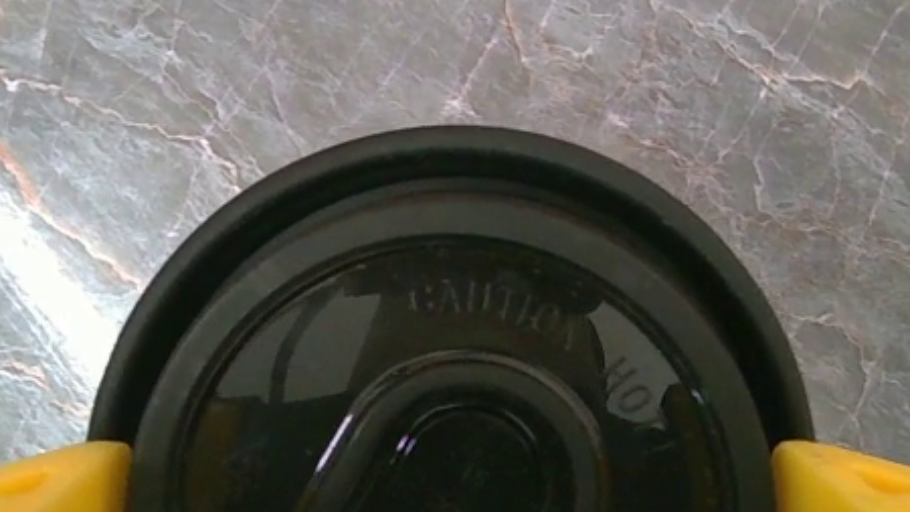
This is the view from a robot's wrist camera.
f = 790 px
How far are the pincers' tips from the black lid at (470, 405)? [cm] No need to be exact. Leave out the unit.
1
